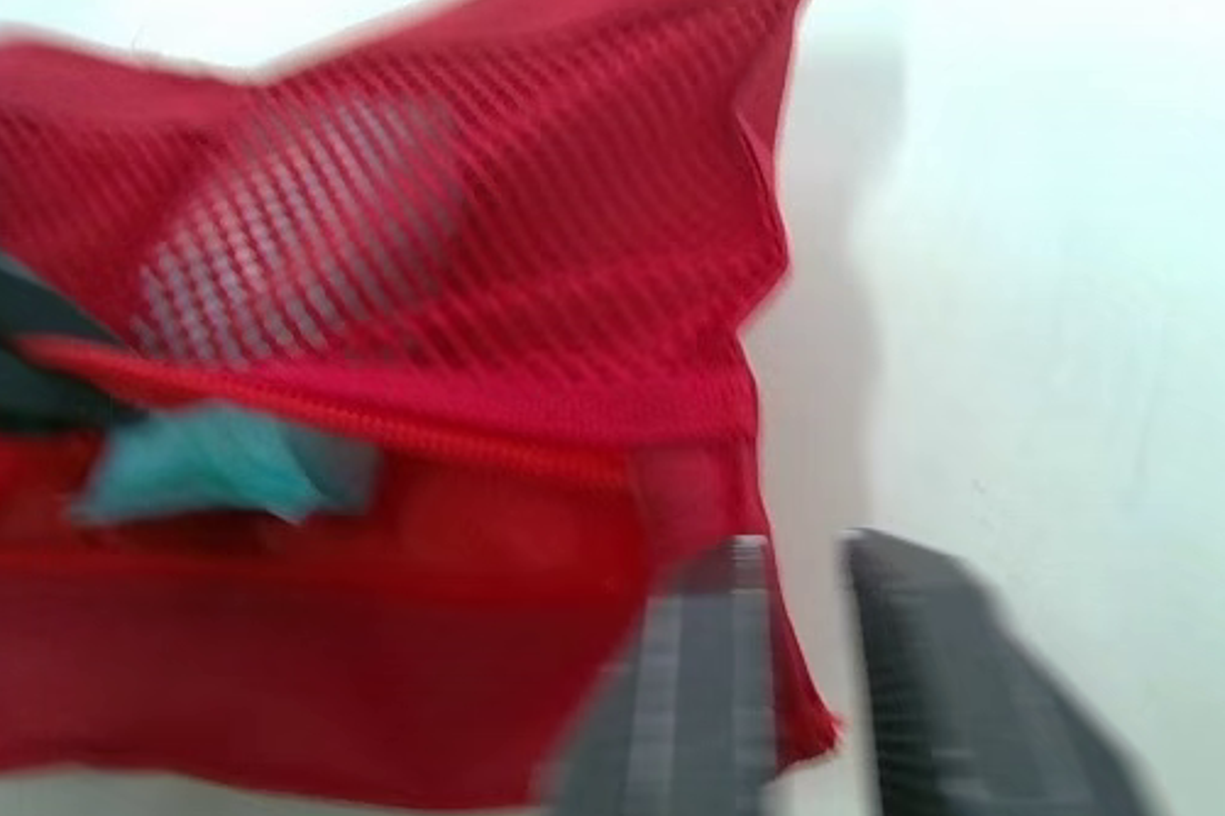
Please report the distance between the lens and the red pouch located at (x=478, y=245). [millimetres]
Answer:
158 mm or so.
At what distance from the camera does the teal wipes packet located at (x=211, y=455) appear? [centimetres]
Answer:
14.8 cm.
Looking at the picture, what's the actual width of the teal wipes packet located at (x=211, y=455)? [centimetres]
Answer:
1.7 cm wide.
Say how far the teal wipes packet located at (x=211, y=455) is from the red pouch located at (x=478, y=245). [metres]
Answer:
Looks like 0.054 m.
